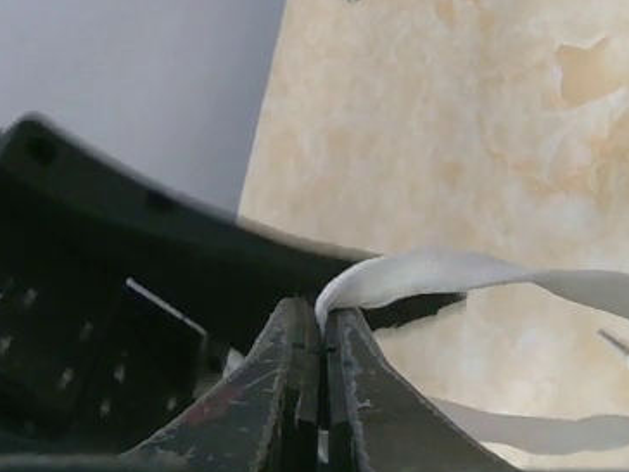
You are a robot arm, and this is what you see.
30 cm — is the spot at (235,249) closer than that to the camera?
yes
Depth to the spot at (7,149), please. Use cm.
18.4 cm
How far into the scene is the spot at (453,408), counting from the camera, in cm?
37.7 cm
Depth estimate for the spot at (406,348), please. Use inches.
16.7 in
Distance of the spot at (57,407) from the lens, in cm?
17.9 cm
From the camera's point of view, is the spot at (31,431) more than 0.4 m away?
no
